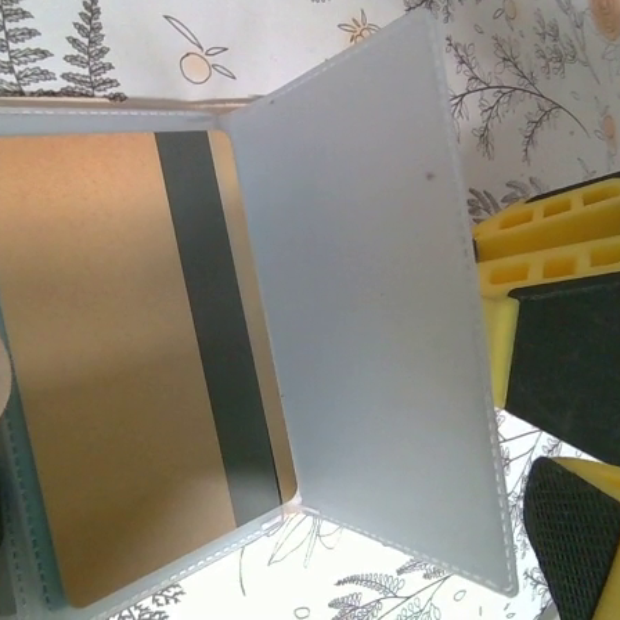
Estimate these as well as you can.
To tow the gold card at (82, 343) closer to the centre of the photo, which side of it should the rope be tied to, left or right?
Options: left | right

right

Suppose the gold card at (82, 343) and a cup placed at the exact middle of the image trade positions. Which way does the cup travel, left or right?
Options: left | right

left

